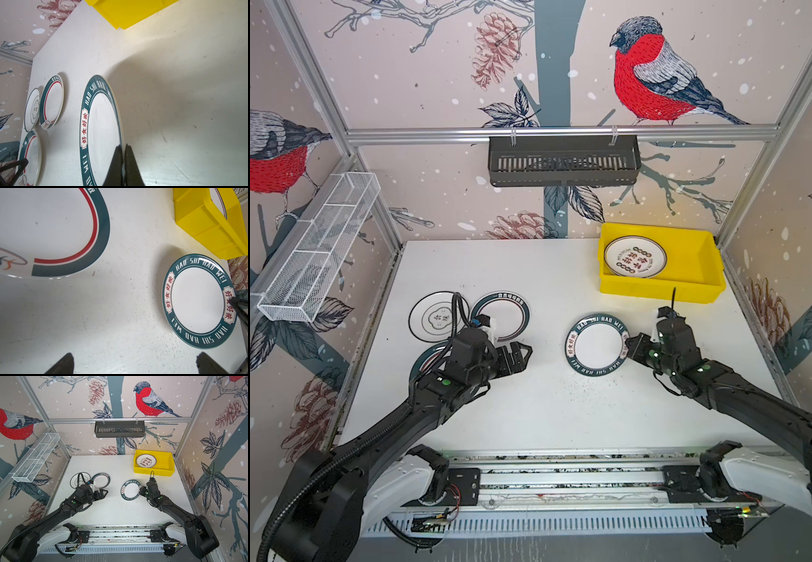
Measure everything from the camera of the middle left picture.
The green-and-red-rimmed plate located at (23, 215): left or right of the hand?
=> left
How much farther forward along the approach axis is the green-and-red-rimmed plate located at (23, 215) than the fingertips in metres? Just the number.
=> 0.106
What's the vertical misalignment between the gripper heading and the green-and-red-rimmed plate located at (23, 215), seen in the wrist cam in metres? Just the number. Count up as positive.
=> 0.090
